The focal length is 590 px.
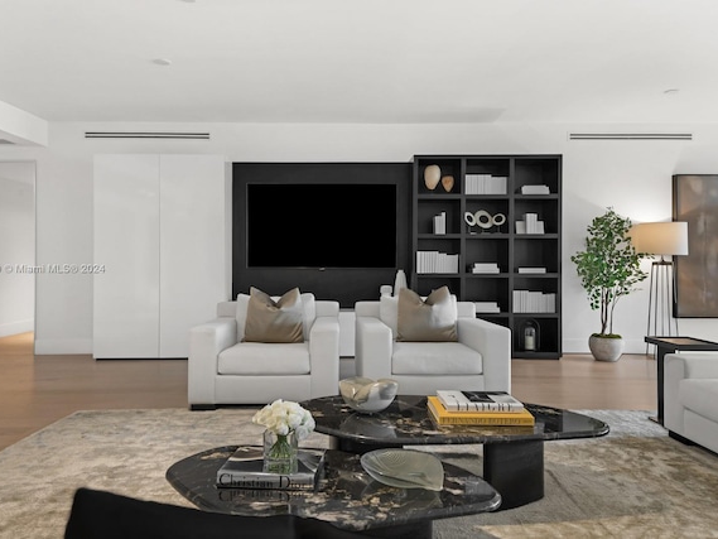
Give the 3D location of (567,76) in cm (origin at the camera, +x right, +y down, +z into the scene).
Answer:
(183, -170, 519)

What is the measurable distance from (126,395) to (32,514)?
7.75 feet

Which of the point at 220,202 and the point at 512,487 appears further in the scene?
the point at 220,202

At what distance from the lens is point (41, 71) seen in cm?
494

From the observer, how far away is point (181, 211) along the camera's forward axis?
637 centimetres

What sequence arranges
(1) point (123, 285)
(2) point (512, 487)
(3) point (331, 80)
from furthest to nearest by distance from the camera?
(1) point (123, 285)
(3) point (331, 80)
(2) point (512, 487)

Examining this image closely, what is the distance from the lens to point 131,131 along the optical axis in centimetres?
671

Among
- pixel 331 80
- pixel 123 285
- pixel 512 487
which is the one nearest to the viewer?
pixel 512 487

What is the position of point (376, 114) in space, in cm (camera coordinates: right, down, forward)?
(19, -169, 639)

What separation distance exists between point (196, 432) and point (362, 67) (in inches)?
125

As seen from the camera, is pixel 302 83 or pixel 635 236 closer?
pixel 302 83

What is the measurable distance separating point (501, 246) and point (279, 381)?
143 inches

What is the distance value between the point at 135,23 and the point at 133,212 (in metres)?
2.75

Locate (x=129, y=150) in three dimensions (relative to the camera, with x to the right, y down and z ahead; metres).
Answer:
(-2.66, -1.37, 6.74)

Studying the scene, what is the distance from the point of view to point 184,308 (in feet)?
20.9

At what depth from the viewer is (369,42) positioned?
171 inches

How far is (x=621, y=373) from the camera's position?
5.73 meters

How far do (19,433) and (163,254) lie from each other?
3029mm

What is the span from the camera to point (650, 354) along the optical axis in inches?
267

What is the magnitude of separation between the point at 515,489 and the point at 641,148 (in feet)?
18.4

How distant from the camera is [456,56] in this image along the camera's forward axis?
4638mm

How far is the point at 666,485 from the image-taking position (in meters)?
2.75
